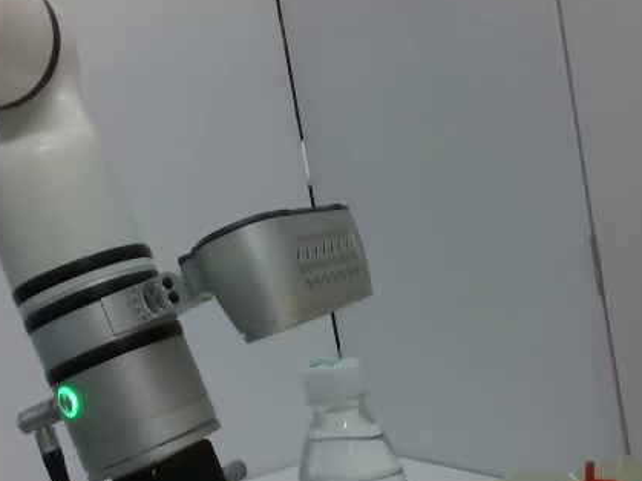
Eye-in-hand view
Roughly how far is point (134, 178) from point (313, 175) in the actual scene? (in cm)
I get 20.0 centimetres.
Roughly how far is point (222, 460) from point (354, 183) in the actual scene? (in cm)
I get 33.0 centimetres.
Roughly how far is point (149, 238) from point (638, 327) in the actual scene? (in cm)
I get 50.5 centimetres.
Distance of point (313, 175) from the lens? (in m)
That's 1.039 metres.
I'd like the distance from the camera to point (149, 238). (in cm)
I'd say 96.5 centimetres.
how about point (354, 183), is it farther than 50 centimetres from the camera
yes
